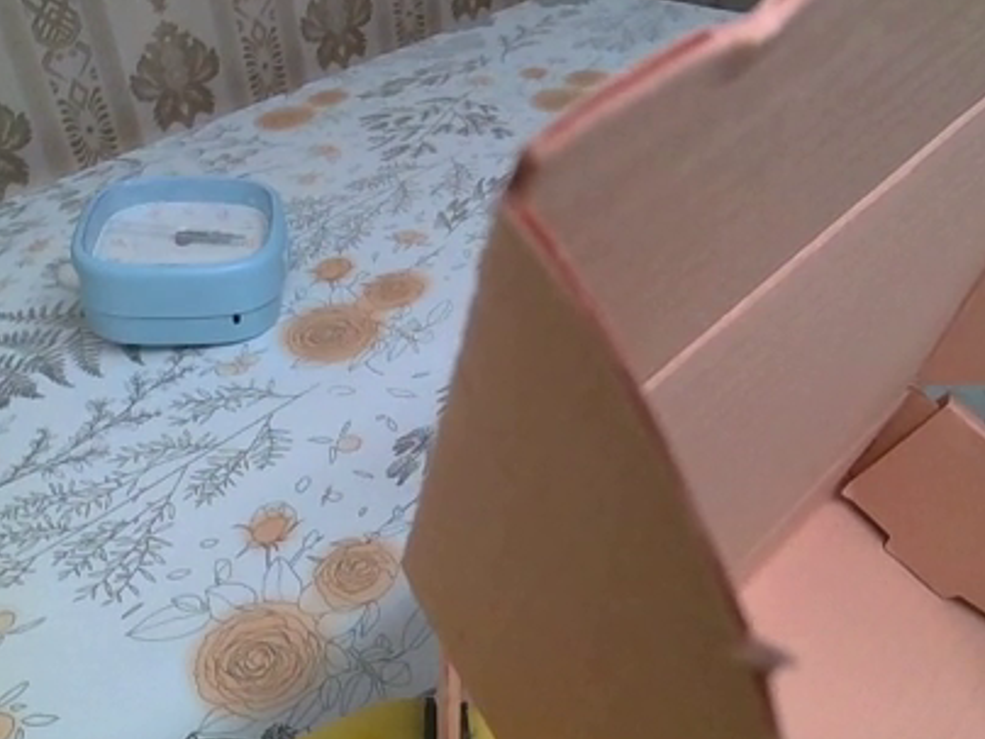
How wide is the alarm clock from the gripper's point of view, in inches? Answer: 3.5 in
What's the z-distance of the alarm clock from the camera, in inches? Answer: 16.4 in
